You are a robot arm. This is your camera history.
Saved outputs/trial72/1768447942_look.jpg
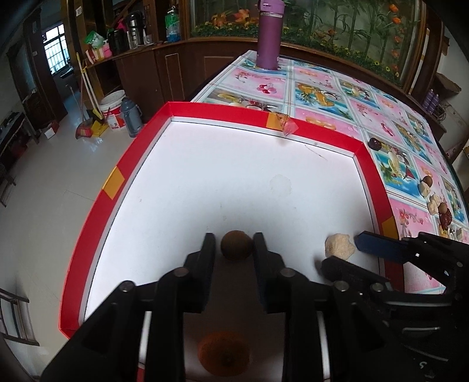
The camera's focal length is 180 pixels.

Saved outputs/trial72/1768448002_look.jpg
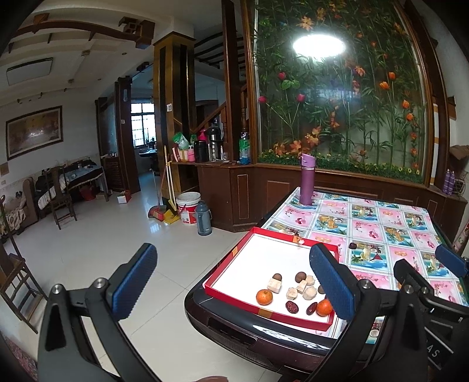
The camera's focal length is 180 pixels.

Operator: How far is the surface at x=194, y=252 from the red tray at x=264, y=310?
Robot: 146 cm
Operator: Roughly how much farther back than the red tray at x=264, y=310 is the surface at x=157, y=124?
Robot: 188 cm
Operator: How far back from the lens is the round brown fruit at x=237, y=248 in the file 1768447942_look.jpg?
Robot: 11 cm
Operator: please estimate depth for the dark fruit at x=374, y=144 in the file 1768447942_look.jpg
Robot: 21 cm
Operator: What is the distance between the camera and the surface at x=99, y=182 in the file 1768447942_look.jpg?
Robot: 108 cm
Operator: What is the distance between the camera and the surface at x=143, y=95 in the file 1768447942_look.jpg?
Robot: 121 cm
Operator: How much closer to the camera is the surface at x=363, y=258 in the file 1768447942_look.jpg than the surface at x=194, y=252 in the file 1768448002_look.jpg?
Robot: 150 cm
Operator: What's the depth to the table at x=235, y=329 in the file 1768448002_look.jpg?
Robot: 26 cm
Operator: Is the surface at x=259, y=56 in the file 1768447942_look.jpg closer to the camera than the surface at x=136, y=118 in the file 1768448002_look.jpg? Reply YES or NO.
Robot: YES
